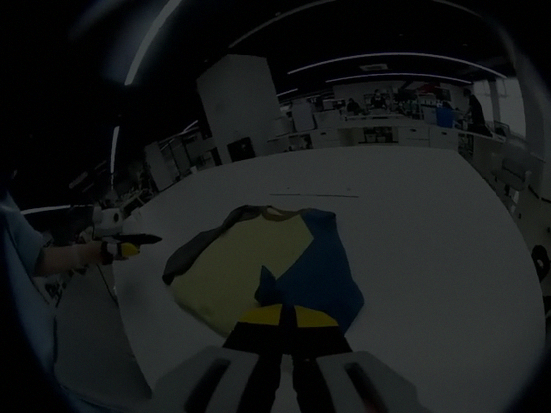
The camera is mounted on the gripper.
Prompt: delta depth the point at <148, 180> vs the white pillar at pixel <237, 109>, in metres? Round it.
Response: 1.8 m

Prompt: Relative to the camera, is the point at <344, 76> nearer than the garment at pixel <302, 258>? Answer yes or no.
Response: no

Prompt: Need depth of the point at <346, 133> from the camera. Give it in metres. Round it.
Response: 2.3 m

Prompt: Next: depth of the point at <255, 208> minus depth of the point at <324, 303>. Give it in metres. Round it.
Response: 0.3 m

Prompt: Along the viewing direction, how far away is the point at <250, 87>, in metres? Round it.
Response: 2.4 m

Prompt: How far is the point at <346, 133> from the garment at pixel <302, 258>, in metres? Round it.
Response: 2.5 m

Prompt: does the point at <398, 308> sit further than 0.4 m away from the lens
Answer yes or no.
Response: no

